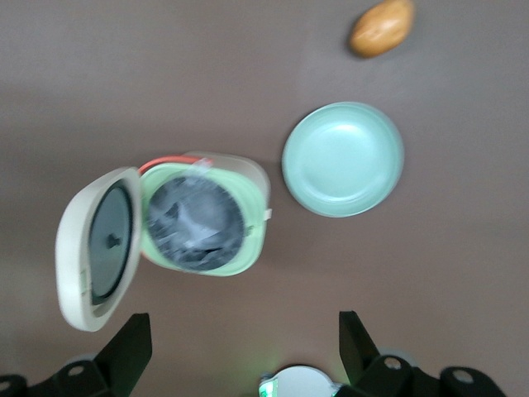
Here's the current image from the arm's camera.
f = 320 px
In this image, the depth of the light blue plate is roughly 22 inches.
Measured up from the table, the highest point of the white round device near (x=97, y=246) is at 13 inches.
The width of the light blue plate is 8 inches.
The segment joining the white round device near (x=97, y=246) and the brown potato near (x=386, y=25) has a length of 19 inches.
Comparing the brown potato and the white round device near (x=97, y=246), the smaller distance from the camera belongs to the white round device.
